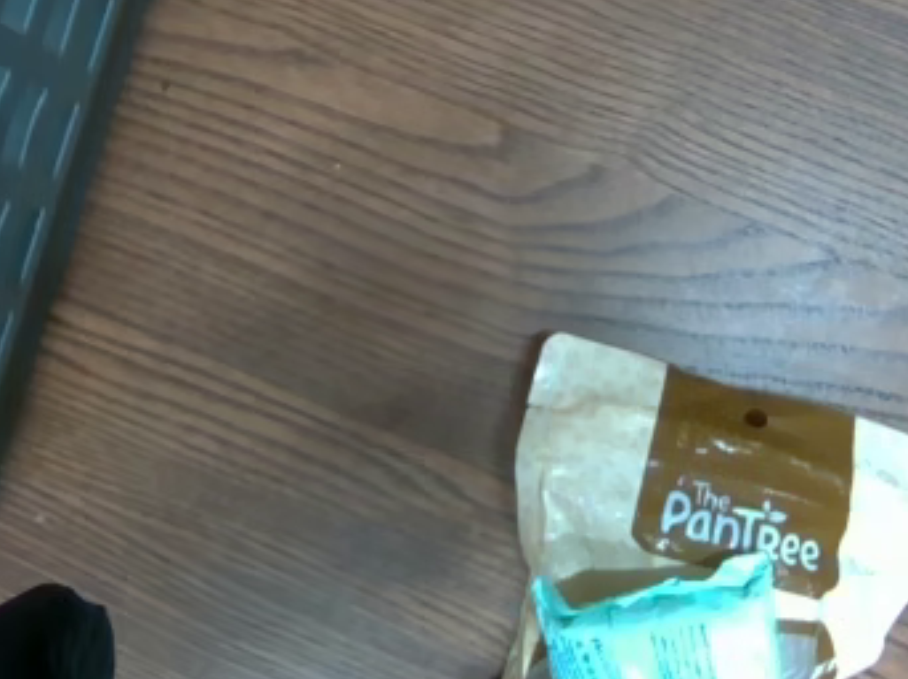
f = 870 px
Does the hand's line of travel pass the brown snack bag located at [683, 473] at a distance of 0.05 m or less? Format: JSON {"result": false}
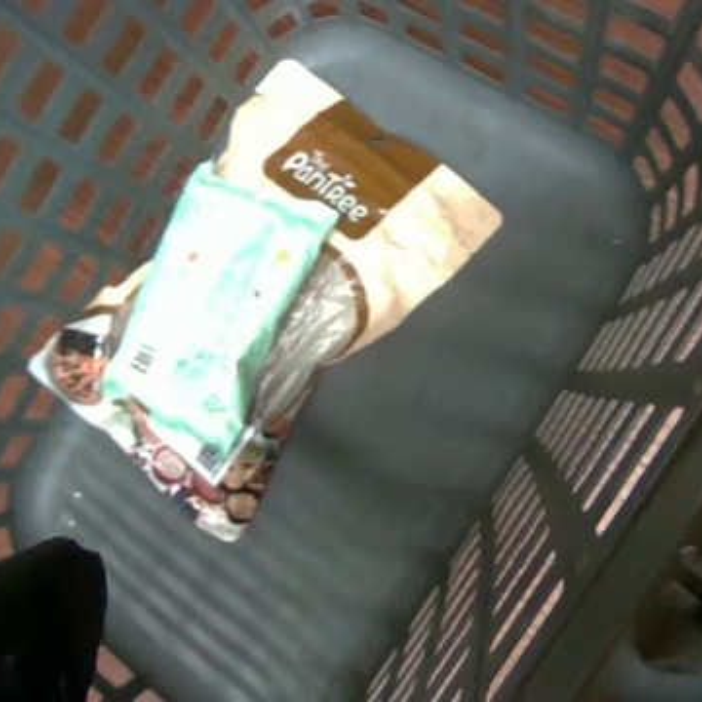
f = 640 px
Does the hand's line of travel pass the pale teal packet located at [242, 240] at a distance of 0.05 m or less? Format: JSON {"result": false}
